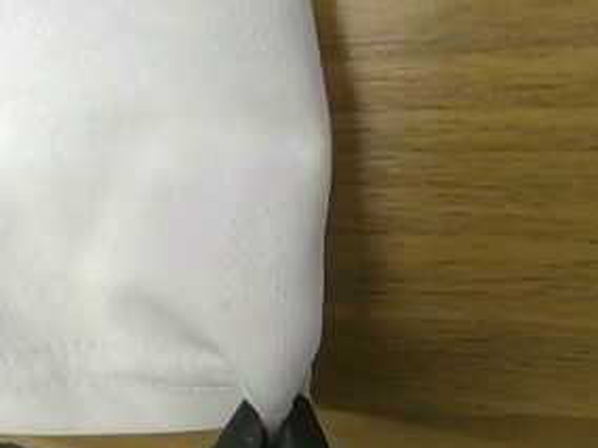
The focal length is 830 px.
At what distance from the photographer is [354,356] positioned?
143mm

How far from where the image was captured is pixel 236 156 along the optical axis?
124mm

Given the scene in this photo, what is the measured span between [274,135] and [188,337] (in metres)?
0.04

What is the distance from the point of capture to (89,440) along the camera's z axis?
185 millimetres

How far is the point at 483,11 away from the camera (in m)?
0.11

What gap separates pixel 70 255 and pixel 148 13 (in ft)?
0.16

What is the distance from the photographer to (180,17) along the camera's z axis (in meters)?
0.12

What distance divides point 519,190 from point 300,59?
0.116 ft

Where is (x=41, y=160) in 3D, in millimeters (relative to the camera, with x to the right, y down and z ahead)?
(-43, -10, 140)

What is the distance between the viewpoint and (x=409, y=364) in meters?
0.14

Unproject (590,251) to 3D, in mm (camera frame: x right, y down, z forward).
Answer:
(42, 4, 118)

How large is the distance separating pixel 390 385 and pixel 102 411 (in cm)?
5.9

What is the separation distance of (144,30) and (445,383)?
7.4 centimetres

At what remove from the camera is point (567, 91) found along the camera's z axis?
108mm

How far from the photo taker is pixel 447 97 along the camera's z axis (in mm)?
114

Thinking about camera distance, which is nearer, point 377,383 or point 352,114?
point 352,114

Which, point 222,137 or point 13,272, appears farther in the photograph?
point 13,272

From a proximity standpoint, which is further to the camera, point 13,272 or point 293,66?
point 13,272

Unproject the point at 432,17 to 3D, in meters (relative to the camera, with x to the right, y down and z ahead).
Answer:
(0.017, -0.026, 0.109)

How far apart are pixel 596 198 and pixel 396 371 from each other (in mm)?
47

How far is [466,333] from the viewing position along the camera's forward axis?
0.13 metres
